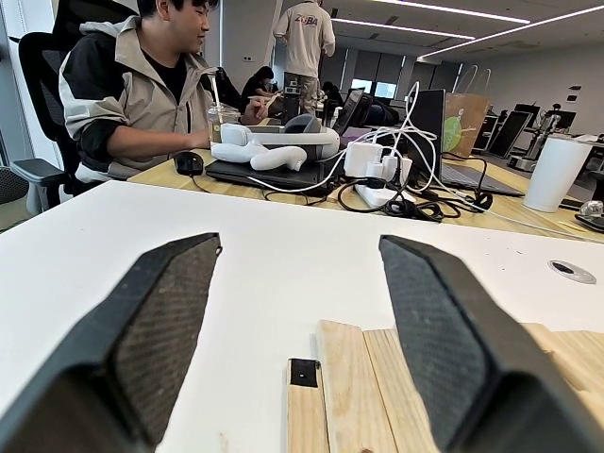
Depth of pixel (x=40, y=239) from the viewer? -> 31.4 cm
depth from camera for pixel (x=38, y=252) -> 29.3 cm
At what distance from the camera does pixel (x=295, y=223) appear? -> 44.0 cm
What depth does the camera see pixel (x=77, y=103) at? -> 74.1 cm
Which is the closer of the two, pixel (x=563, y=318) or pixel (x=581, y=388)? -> pixel (x=581, y=388)
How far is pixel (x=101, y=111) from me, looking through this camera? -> 75.2 cm
